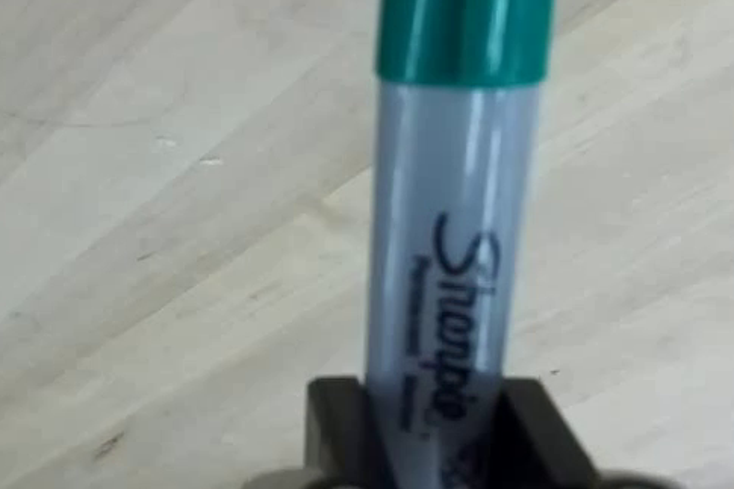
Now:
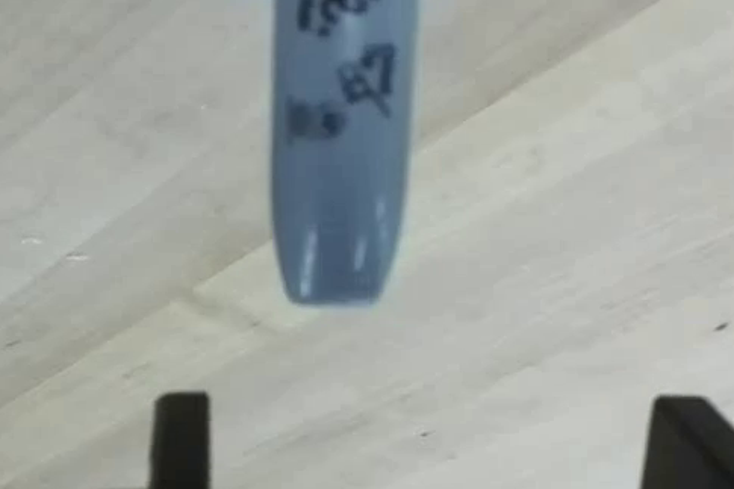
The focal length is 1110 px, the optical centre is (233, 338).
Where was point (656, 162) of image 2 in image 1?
out of view
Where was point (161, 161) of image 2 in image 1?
[296, 52]
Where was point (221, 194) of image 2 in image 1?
[355, 90]
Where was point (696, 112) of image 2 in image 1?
out of view
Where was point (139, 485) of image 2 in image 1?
[261, 420]
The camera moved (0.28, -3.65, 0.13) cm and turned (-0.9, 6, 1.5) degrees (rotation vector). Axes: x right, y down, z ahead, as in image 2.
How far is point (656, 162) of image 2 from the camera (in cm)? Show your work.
Same point in image 1: out of view, so can't triangulate
Depth: about 32.1 cm
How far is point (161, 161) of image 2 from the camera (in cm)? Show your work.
Same point in image 1: (296, 52)
Lens distortion: small
With the camera's turn undone = (296, 52) rotated by (0.9, -6, -1.5) degrees = (172, 33)
Parallax in y = 33 - 161 = -128 px
Pixels from centre = 33 - 338 = -305 px
Depth = (focal length * move down - pixels from centre * move ahead) / parallax = (1110 * (-3.65) - (-305) * 0.13) / (-128) = (-4051.5 - (-39.65)) / (-128) = -4011.85 / (-128) = 31.3 cm
